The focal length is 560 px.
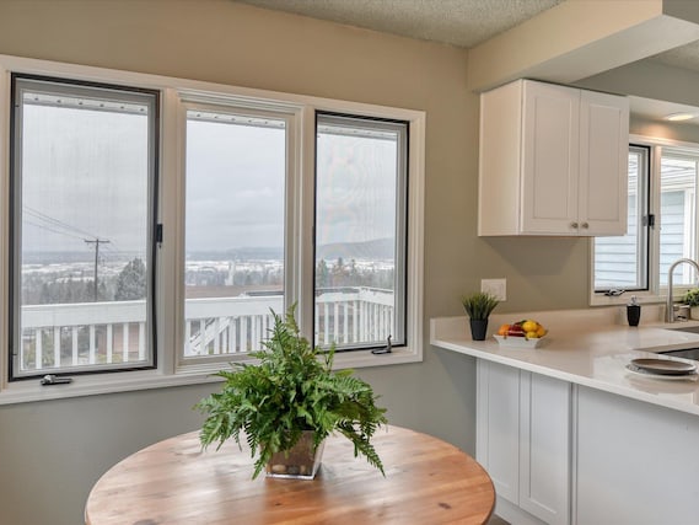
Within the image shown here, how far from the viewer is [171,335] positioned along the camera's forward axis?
2.33 m

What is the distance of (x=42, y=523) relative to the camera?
6.97 feet

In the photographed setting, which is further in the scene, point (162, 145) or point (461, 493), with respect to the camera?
point (162, 145)

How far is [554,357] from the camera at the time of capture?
2.44m

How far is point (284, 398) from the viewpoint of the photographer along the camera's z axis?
1.33m

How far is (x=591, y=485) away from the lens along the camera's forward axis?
90.5 inches

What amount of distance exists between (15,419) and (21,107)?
1.17 m

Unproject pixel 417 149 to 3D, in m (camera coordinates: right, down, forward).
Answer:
(0.35, -0.58, 2.84)

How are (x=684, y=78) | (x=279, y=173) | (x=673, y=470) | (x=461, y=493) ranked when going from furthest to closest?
(x=684, y=78), (x=279, y=173), (x=673, y=470), (x=461, y=493)

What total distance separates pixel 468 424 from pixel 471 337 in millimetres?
479

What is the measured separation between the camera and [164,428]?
7.61 feet

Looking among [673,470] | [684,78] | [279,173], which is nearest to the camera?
[673,470]

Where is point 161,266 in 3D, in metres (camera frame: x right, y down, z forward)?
(-0.78, 0.02, 2.33)

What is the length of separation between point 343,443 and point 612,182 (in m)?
2.14

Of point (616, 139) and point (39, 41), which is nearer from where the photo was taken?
point (39, 41)

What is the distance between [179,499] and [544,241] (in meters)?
2.54

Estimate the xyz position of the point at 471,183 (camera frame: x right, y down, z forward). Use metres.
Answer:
(0.66, -0.42, 3.00)

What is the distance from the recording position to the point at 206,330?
8.10 ft

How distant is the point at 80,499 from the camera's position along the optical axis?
2176mm

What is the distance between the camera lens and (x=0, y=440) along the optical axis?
2051 millimetres

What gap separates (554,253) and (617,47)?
4.16 ft

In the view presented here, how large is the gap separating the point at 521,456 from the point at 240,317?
148 centimetres
